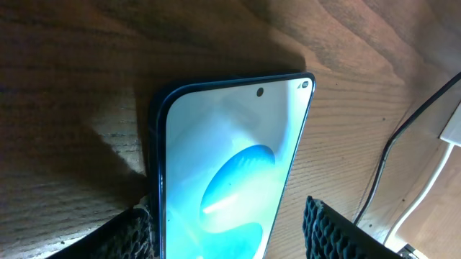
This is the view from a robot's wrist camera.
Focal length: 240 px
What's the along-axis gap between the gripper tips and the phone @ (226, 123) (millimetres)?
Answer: 9 mm ahead.
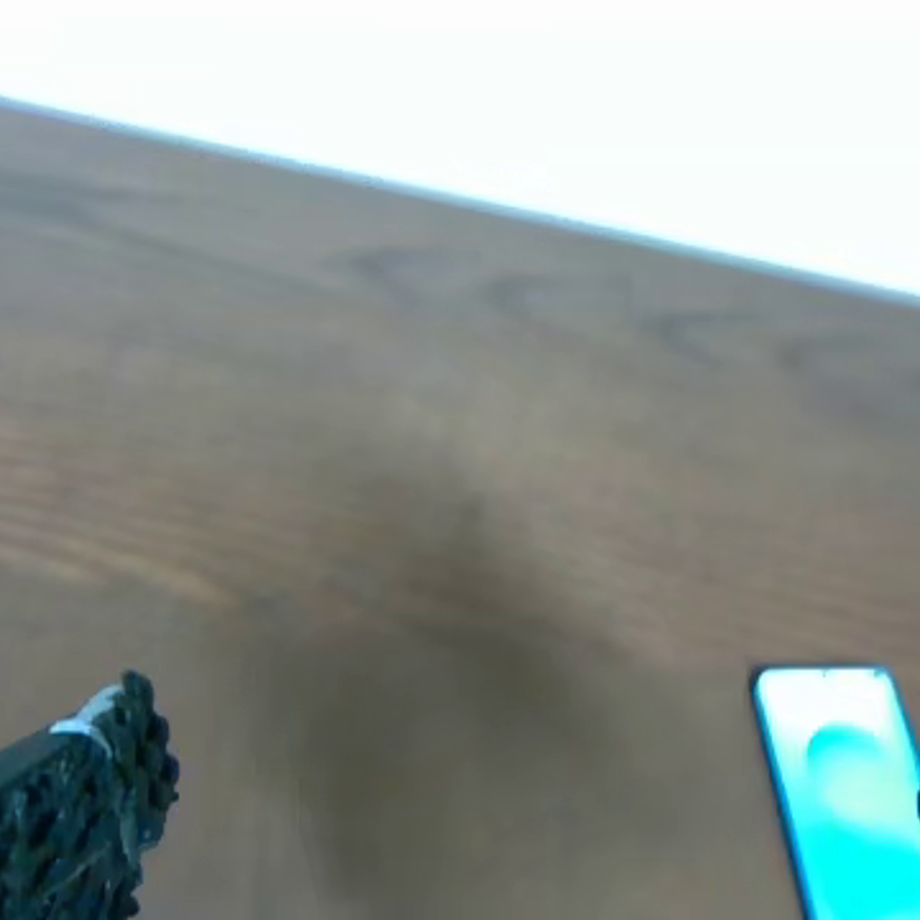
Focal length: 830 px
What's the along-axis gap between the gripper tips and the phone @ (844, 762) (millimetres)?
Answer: 211 mm ahead.
